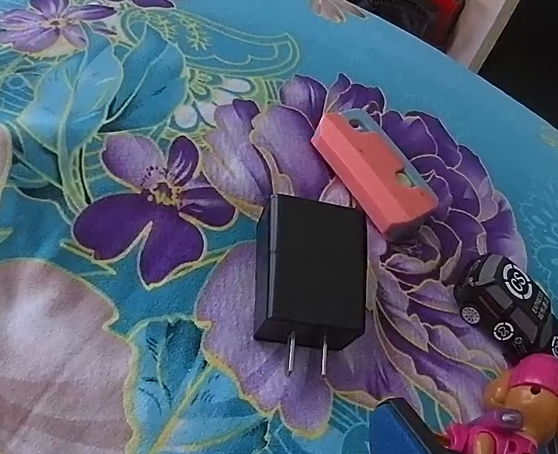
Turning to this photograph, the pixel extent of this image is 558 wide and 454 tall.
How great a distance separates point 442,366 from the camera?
0.187 m

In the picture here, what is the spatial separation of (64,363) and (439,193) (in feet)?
0.685

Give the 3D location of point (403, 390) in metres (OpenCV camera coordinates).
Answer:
(0.054, 0.065, 0.175)

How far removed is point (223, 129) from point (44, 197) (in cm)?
9.3

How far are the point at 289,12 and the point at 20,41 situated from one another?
0.619 ft

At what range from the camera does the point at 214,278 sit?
17.8 cm

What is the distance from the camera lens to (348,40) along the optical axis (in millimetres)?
312

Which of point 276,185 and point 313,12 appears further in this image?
point 313,12

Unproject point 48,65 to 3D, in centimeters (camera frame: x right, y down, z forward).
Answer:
(-12.2, -9.2, 21.6)

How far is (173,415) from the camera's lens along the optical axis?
0.142m

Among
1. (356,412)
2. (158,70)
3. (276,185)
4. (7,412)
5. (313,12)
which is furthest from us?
(313,12)

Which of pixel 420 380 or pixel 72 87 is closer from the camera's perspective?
pixel 420 380

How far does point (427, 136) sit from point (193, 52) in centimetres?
15.1

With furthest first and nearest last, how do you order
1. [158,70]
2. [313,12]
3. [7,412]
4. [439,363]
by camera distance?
[313,12], [158,70], [439,363], [7,412]

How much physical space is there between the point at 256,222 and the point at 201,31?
14.7 centimetres

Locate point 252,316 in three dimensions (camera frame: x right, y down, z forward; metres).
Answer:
(-0.010, 0.035, 0.175)

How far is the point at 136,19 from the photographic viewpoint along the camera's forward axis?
0.262m

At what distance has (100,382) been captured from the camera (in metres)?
0.141

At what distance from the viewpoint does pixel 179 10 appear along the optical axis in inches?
11.05

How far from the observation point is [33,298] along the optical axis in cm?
15.0

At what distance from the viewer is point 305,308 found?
0.513 ft

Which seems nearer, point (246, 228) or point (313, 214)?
point (313, 214)

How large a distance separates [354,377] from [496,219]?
5.56 inches
